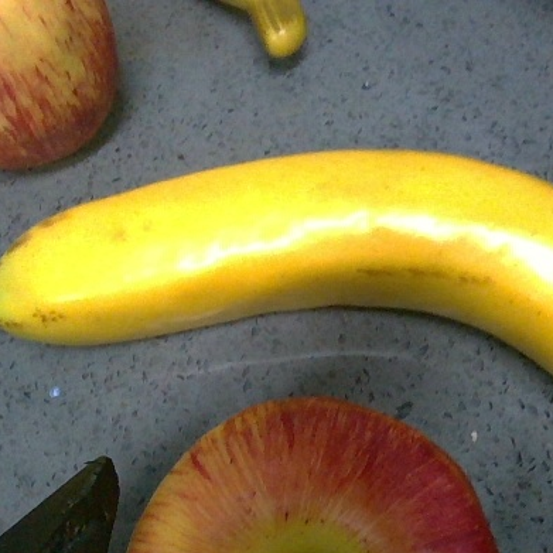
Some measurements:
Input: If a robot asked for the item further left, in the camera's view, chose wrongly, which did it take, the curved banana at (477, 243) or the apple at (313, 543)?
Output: The curved banana
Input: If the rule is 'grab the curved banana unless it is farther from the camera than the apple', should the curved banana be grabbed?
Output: No
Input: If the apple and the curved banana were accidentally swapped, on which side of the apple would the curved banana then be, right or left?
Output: Left
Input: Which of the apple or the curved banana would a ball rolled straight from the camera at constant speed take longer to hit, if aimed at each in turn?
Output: The curved banana
